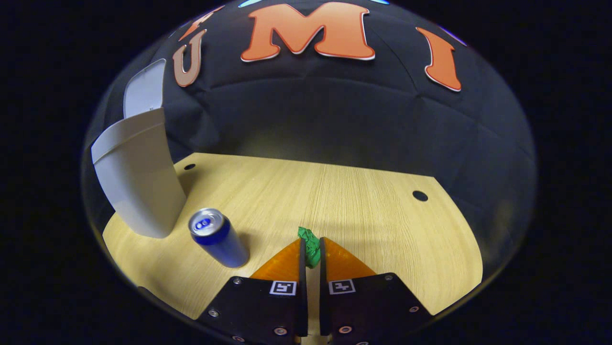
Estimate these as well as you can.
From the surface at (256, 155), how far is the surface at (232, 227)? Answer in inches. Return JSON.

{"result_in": 16.2}

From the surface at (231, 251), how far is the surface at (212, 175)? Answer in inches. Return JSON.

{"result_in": 14.3}

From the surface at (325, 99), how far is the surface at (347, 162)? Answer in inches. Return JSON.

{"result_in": 9.2}

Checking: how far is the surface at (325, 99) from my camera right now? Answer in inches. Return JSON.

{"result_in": 14.2}

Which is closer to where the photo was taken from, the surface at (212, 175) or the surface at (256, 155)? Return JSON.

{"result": "surface at (212, 175)"}

